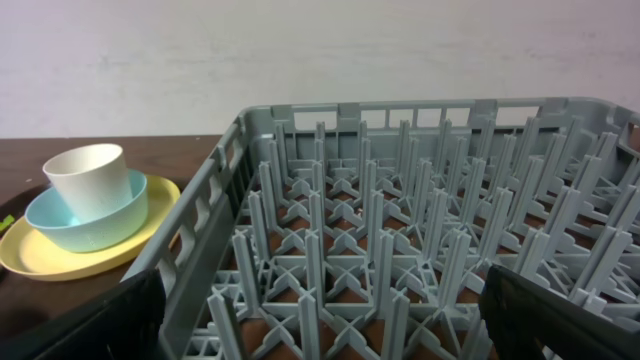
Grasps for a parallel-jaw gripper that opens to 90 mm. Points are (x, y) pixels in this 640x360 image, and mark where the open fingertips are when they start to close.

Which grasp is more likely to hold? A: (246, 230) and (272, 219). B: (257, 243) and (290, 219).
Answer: A

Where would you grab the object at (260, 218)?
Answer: [[241, 228], [277, 221]]

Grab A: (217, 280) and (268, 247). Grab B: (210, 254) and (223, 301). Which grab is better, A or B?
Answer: A

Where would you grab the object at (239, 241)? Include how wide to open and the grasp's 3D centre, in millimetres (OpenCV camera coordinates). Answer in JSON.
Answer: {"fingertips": [[222, 271], [270, 259]], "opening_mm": 38, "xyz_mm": [-55, 69, 255]}

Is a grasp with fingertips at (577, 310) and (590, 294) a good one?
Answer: Yes

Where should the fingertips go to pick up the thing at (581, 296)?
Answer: [[567, 284], [595, 318]]

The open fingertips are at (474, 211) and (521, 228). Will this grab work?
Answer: Yes

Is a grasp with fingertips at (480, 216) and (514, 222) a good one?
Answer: Yes

